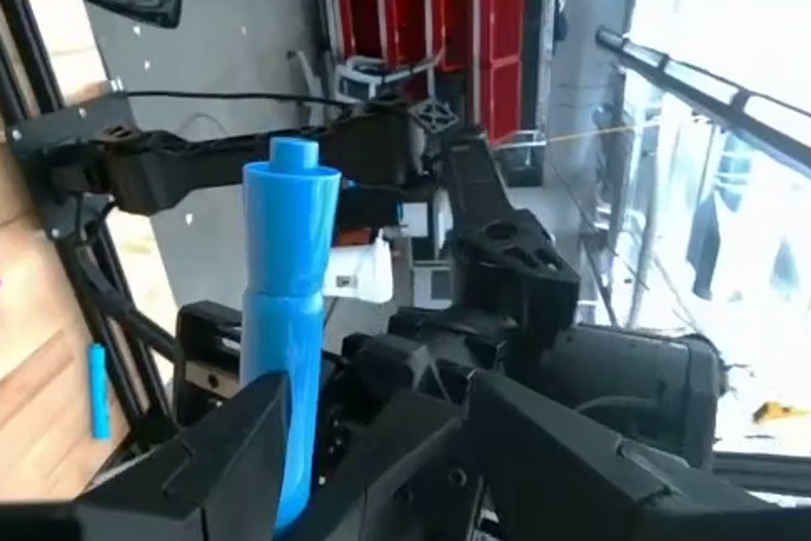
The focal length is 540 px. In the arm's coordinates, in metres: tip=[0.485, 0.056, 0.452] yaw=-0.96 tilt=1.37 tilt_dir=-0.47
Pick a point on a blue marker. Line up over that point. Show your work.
Blue marker: pixel (291, 284)
Where the gripper would land: (307, 399)
Gap right in the image ≈ -0.012 m
Gap up in the image ≈ 0.023 m
Image right, in the arm's axes = (cos(yaw), sin(yaw)) = (cos(-0.96), sin(-0.96)) = (0.574, -0.819)
Image up, in the arm's axes = (-sin(yaw), cos(yaw)) = (0.819, 0.574)
Move = gap right × image right + gap up × image up = -0.012 × (0.574, -0.819) + 0.023 × (0.819, 0.574) = (0.012, 0.023) m
Goal = tip + move = (0.485, 0.056) + (0.012, 0.023) = (0.497, 0.079) m
Distance to move = √(0.012² + 0.023²) = 0.026 m
Lined up to begin with (within 0.02 m)? 0.026 ≥ 0.02, so no
